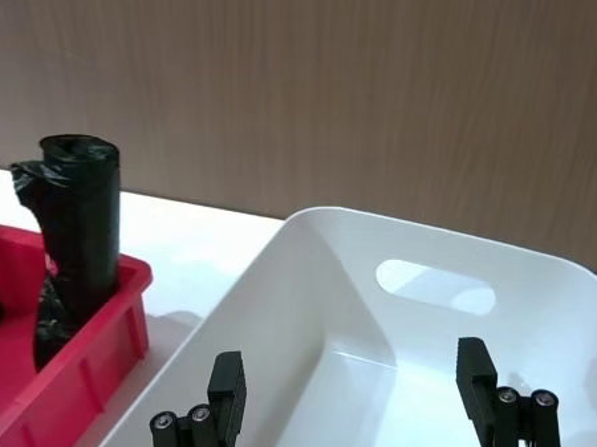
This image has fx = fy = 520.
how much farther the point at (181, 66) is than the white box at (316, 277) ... 122mm
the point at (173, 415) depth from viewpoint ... 143mm
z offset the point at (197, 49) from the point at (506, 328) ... 143mm
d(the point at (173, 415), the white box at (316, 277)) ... 225mm
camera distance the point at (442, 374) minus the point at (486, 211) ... -108mm
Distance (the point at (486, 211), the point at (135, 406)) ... 357mm
